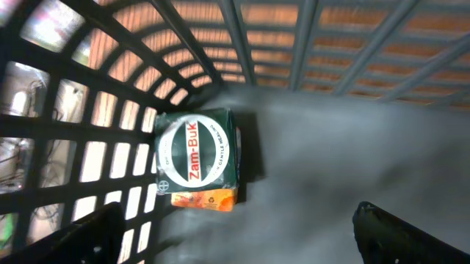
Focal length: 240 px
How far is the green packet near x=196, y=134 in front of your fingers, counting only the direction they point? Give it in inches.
About 3.8 inches.

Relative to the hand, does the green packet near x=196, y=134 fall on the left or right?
Left.

